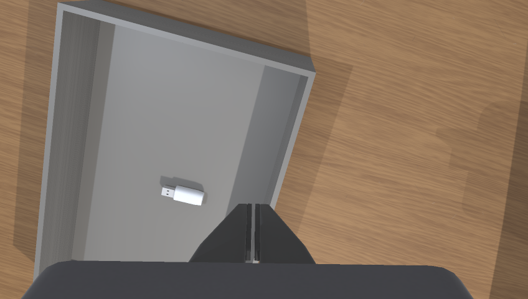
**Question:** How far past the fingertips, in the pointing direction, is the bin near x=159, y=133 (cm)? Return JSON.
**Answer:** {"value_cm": 24.0}

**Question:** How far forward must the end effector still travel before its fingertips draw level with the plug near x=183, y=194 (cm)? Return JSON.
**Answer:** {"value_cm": 22.7}

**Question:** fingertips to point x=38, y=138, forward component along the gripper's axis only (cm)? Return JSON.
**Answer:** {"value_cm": 25.0}

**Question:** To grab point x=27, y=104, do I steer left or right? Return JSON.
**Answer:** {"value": "left"}

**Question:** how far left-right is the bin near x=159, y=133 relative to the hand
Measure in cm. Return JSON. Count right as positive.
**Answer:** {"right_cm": -8.9}

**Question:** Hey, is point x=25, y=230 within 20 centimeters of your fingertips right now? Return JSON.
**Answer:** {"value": false}

